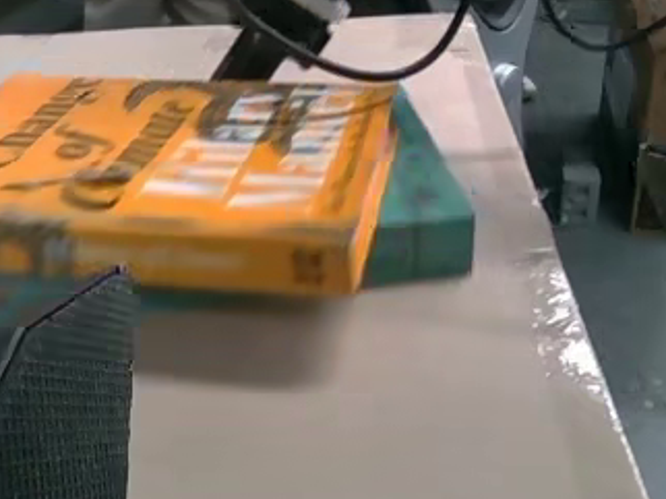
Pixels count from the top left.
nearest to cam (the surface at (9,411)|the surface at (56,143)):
the surface at (9,411)
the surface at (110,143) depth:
35.5cm
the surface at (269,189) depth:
31.9cm
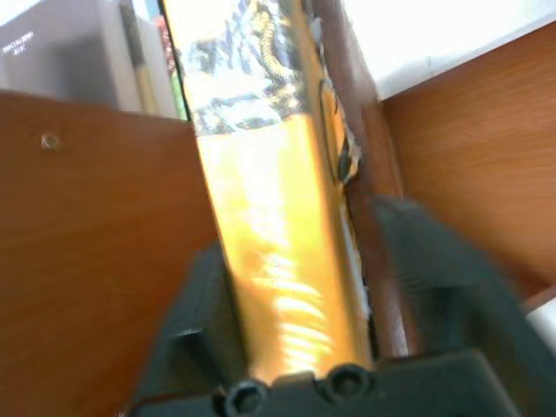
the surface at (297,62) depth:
7.9cm
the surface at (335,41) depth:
14.3cm
